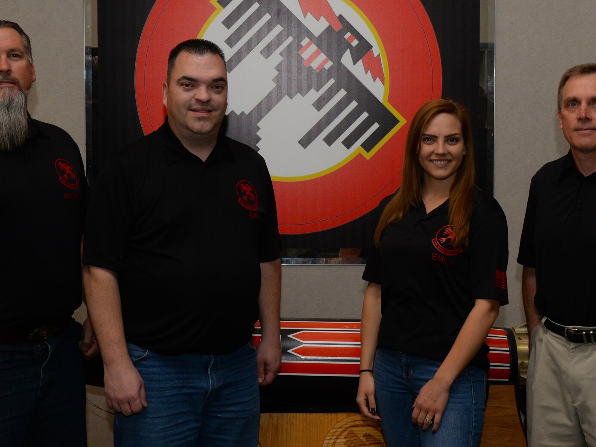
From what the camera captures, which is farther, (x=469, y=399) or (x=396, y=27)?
(x=396, y=27)

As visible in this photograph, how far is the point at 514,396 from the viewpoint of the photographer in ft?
6.13

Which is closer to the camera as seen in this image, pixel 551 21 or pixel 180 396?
pixel 180 396

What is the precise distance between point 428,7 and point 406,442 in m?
1.71

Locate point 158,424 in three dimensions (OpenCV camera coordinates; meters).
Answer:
(-0.33, 0.47, 1.43)

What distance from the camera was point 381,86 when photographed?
2.46 meters

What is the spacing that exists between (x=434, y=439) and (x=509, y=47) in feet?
5.48

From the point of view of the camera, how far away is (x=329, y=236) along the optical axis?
98.4 inches

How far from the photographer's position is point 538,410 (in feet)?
5.53

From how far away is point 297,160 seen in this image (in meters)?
2.47

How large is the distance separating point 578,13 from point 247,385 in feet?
6.50

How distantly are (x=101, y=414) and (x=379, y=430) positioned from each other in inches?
52.6

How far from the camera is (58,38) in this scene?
2481 mm

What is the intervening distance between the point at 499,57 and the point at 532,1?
256mm

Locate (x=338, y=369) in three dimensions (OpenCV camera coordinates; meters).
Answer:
(0.13, 0.45, 1.91)

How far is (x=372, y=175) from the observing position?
2.47 metres

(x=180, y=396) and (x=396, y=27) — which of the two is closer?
(x=180, y=396)

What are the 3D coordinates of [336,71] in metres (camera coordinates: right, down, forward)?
(0.15, -0.61, 2.46)

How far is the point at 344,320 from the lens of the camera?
217 centimetres

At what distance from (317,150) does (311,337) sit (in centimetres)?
82

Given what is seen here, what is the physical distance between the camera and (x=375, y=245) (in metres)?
1.68
